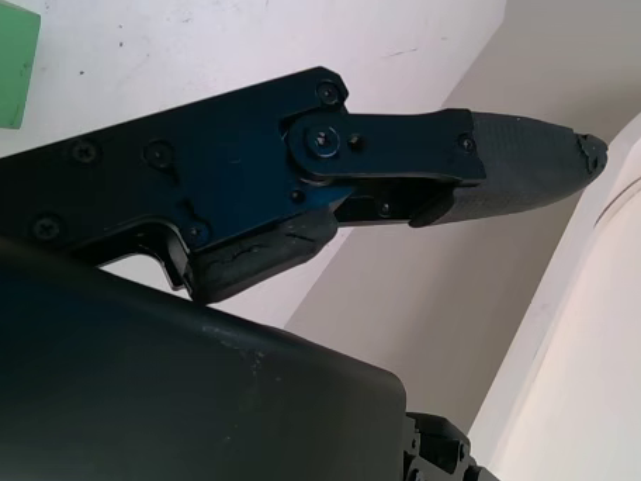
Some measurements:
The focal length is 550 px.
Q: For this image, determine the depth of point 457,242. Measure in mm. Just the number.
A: 1088
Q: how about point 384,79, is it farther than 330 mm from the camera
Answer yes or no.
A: Yes
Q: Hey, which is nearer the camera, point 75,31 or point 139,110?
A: point 75,31
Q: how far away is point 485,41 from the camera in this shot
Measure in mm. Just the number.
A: 924
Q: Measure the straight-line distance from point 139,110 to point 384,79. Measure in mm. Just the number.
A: 365
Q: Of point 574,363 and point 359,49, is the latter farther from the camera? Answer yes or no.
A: No
